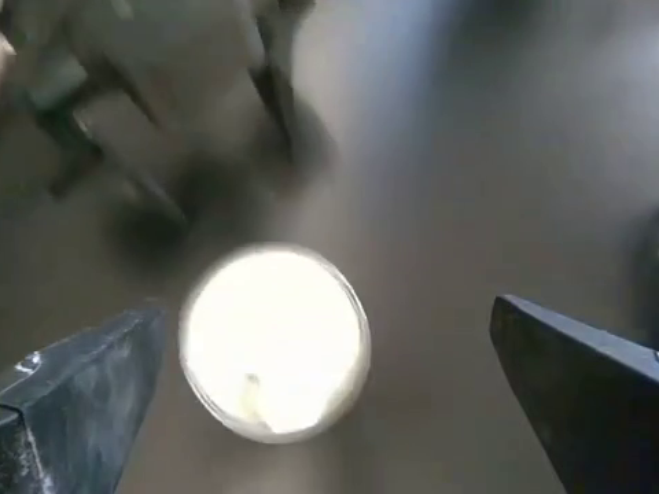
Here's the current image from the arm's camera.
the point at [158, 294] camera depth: 0.247 m
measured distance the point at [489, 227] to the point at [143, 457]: 0.226 m
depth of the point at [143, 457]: 0.223 m
